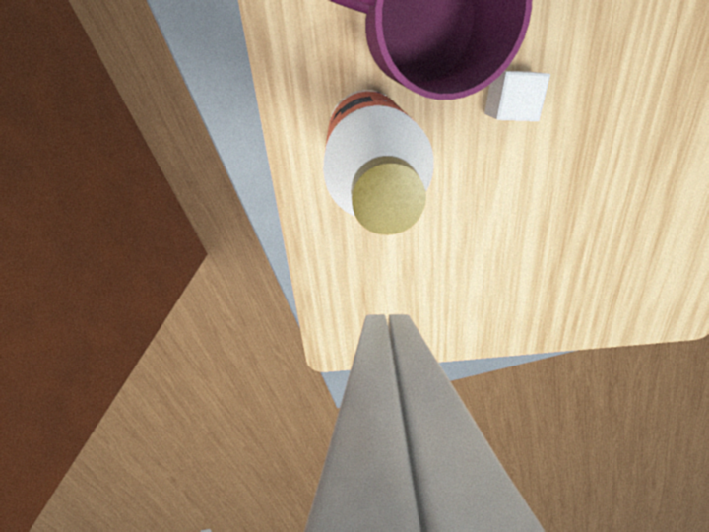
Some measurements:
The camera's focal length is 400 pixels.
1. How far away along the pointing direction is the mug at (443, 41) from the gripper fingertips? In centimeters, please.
Approx. 21 centimeters
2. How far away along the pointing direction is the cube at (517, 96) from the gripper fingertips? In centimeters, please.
Approx. 19 centimeters
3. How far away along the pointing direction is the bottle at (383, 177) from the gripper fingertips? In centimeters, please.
Approx. 6 centimeters
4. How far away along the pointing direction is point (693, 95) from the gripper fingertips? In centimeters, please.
Approx. 22 centimeters
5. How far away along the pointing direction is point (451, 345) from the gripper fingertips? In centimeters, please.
Approx. 22 centimeters
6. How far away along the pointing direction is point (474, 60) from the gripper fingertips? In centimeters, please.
Approx. 18 centimeters
